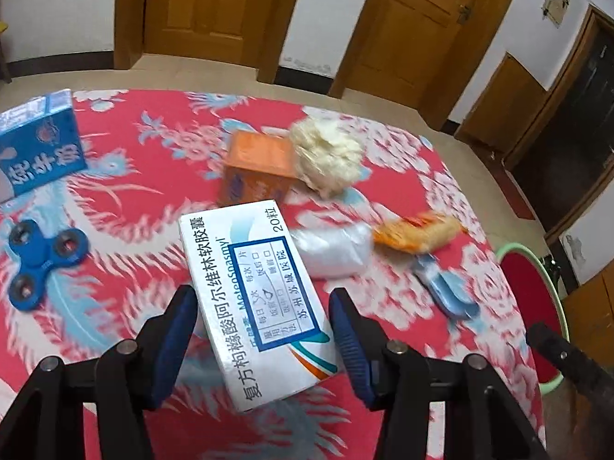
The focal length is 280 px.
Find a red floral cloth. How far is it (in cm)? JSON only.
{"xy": [298, 454], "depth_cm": 11.9}
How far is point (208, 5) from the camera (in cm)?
132.5
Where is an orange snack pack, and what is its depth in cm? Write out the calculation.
Position in the image: (260, 162)
Edges: (224, 167), (295, 177)
Size in the image = sqrt((295 - 224)^2 + (177 - 167)^2) = 72 px
Real size: about 4.8 cm
Depth = focal length * real size / size in the image = 280 * 4.8 / 72 = 18.7 cm
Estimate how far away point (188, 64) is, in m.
1.537
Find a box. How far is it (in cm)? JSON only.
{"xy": [268, 325], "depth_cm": 10.7}
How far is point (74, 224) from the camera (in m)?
0.175
